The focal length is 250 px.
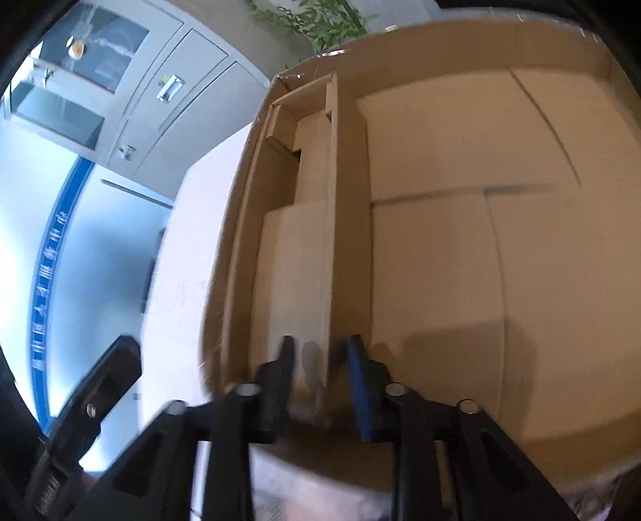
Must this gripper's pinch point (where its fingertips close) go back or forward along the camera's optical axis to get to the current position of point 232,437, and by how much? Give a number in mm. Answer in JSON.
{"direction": "back", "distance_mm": 72}

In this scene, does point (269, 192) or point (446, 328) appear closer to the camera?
point (446, 328)

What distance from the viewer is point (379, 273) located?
167 millimetres

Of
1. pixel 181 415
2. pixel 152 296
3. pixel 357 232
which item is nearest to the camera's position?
pixel 181 415

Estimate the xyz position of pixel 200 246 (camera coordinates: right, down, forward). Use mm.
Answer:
(-193, -48, 349)

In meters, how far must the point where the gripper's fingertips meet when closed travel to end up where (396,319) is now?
0.053

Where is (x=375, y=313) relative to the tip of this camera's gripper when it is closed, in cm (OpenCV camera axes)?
(3.3, -1.3, 3.4)

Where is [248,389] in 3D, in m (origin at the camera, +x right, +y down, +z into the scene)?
(-0.028, 0.041, 0.081)

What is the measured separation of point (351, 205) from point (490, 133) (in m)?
0.134

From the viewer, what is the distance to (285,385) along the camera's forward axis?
9.0 cm

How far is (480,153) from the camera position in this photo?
142 millimetres

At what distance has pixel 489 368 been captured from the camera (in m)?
0.114

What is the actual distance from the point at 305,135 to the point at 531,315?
0.817 ft

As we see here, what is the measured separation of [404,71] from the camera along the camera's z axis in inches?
6.92

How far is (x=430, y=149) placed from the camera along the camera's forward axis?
0.545ft

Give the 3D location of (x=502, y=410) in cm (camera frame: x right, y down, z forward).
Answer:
(10.6, 7.9, 10.2)

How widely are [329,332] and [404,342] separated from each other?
0.056 metres

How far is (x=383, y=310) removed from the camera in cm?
16.0

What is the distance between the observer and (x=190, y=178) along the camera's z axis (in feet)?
1.514

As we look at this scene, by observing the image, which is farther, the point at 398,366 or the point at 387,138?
the point at 387,138

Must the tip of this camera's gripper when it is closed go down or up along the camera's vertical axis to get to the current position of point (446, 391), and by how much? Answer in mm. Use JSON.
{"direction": "down", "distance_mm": 31}

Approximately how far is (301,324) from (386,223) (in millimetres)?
93

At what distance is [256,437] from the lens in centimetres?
6.6

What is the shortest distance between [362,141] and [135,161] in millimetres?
951

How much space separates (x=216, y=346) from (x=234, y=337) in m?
0.015

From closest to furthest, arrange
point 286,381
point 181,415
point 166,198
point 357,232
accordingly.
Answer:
point 181,415 < point 286,381 < point 357,232 < point 166,198

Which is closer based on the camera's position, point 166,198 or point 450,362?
point 450,362
